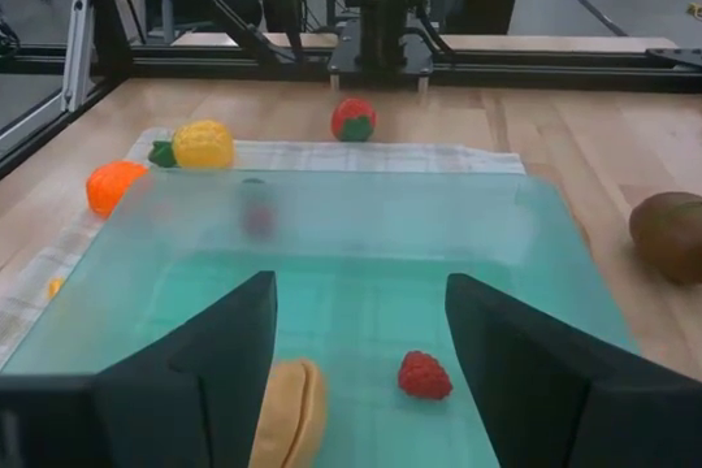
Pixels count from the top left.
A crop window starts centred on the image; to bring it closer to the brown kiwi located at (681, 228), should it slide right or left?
right

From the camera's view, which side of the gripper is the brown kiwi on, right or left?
right

